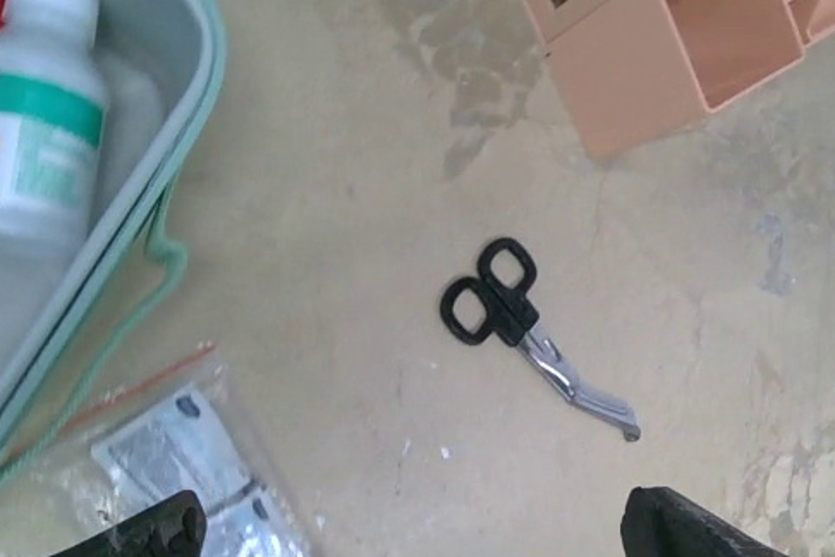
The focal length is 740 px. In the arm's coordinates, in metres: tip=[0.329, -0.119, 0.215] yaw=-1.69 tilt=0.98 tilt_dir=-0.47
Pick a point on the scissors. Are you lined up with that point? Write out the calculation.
Scissors: at (512, 317)
Spot straight below the gripper: (238, 462)
Gap right in the picture ≈ 0.140 m
Gap up in the picture ≈ 0.074 m
Picture right, in the arm's axes = (cos(yaw), sin(yaw)) = (cos(-1.69), sin(-1.69)) = (-0.119, -0.993)
Picture up, in the arm's axes = (-sin(yaw), cos(yaw)) = (0.993, -0.119)
Move = gap right × picture right + gap up × picture up = 0.140 × (-0.119, -0.993) + 0.074 × (0.993, -0.119) = (0.057, -0.148) m
New position = tip + move = (0.329, -0.119) + (0.057, -0.148) = (0.386, -0.267) m
Length of the move = √(0.057² + (-0.148)²) = 0.159 m
Lined up (within 0.02 m)? 0.159 ≥ 0.02, so no
